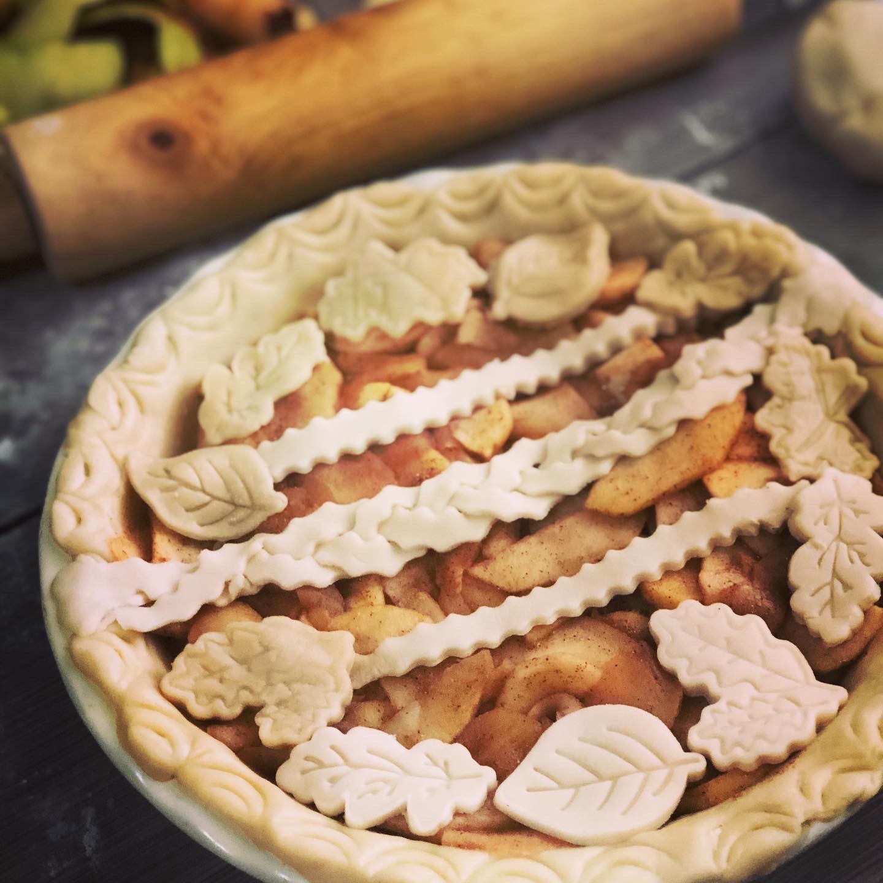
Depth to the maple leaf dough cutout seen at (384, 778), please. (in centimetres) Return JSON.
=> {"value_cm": 44.7}
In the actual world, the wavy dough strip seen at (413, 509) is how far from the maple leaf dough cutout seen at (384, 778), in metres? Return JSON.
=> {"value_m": 0.089}
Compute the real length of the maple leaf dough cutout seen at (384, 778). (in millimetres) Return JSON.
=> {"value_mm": 60}
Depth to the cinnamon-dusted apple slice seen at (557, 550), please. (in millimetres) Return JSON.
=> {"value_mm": 495}
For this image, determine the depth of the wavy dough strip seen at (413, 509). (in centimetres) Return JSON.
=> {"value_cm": 49.7}
